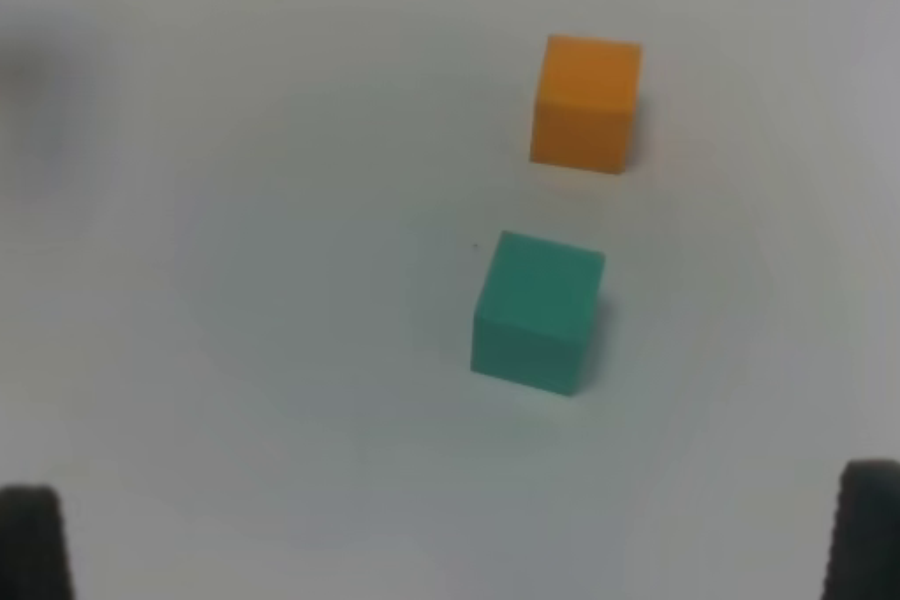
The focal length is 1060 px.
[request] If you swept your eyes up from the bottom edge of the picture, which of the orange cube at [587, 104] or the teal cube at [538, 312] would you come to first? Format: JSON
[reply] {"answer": "the teal cube"}
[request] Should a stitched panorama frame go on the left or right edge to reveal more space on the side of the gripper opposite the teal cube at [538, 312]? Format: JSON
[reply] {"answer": "left"}
